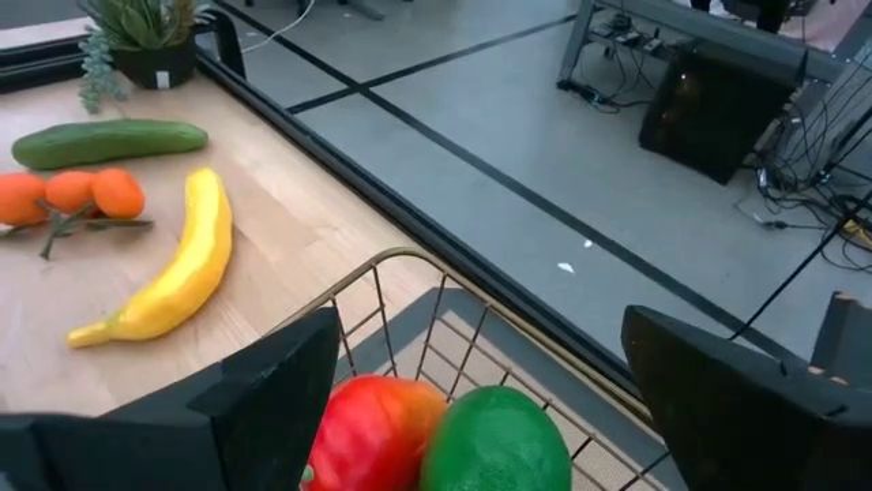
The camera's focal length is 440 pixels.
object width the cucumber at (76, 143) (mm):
35
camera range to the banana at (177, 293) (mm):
316
